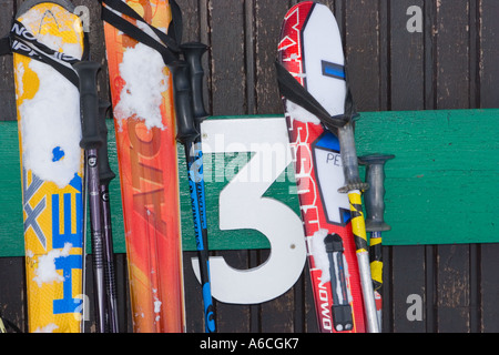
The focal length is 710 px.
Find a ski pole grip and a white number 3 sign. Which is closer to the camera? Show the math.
Ski pole grip: at (89, 103), depth ≈ 104.7 cm
White number 3 sign: at (254, 209), depth ≈ 122.8 cm
Compare the depths: 104.7 < 122.8
Closer: ski pole grip
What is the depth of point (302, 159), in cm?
113.9
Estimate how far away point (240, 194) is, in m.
1.231
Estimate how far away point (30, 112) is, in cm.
109.8
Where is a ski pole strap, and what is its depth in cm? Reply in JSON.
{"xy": [312, 102], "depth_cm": 112.4}
